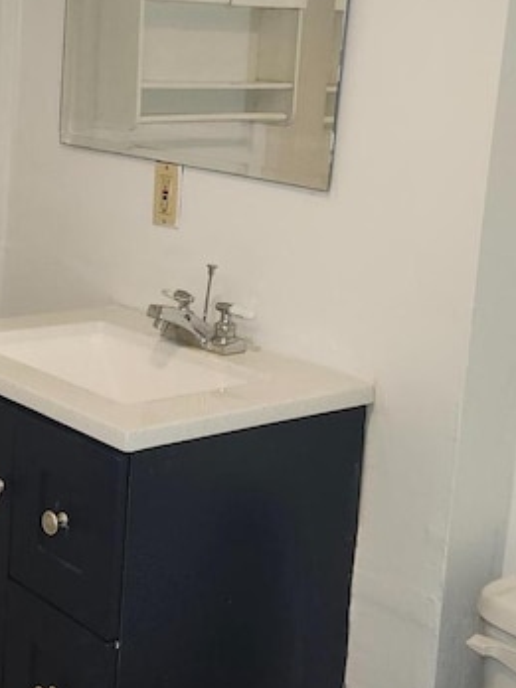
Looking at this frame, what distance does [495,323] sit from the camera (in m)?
1.83

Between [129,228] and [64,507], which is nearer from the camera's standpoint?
[64,507]

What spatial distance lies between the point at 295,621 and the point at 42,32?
1.34 m

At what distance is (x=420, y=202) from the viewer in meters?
1.82

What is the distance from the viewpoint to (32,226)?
2.54 meters

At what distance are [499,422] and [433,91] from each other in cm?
52

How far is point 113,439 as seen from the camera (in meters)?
1.60

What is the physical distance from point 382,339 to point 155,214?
1.89ft

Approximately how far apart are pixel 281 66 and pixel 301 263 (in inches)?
13.5

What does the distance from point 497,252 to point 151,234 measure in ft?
2.43

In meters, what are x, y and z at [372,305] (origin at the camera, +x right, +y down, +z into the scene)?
(0.18, -0.06, 1.91)

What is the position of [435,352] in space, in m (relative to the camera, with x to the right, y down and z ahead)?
(0.27, 0.01, 1.83)

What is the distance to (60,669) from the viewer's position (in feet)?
5.75

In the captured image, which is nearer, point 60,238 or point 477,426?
point 477,426

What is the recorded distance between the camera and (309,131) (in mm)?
1963

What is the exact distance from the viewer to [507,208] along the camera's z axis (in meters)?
1.79

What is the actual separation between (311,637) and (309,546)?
16 centimetres

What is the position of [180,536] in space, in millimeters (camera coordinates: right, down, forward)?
(-111, 270, 1699)

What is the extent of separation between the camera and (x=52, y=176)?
248cm

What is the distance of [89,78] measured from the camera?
235 cm

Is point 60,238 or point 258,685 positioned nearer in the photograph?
point 258,685
